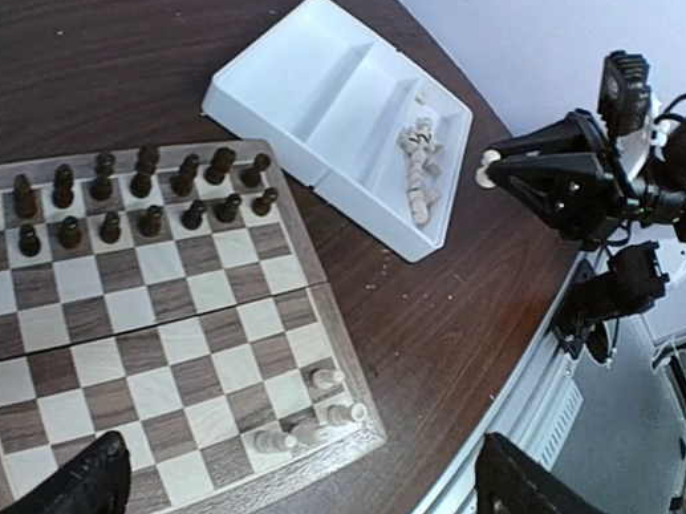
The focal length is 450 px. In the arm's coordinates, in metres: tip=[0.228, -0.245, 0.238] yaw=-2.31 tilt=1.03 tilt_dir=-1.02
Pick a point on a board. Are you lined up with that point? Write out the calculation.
Board: pixel (183, 340)
Where the gripper would land if it went straight down: (166, 462)
Gap right in the image ≈ 0.004 m
Gap up in the image ≈ 0.083 m
Image right, in the arm's axes = (cos(yaw), sin(yaw)) = (cos(-2.31), sin(-2.31)) = (-0.674, -0.739)
Image up, in the arm's axes = (-sin(yaw), cos(yaw)) = (0.739, -0.674)
Move = gap right · image right + gap up · image up = 0.004 · (-0.674, -0.739) + 0.083 · (0.739, -0.674) = (0.059, -0.059) m
New position = tip + move = (0.228, -0.245) + (0.059, -0.059) = (0.287, -0.304) m
Distance to move = √(0.059² + (-0.059)²) = 0.083 m
Lined up (within 0.02 m)? 0.083 ≥ 0.02, so no
